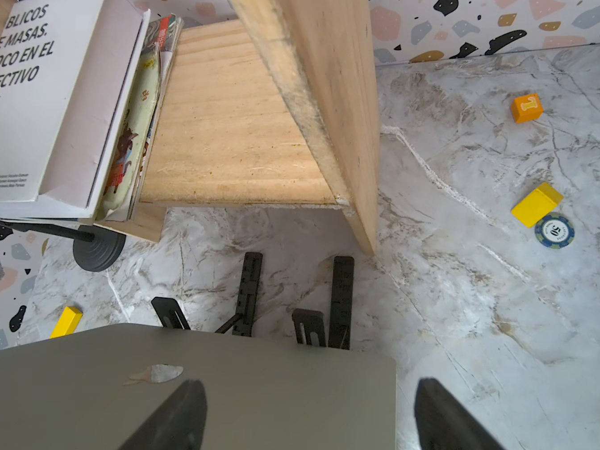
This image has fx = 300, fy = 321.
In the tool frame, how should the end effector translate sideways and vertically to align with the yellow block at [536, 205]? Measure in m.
right 0.279, then down 0.062
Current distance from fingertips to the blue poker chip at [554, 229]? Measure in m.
0.416
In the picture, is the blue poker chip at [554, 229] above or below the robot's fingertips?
above
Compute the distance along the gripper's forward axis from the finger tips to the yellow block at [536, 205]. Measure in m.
0.286
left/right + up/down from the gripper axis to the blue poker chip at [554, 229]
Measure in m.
right 0.301, then down 0.087
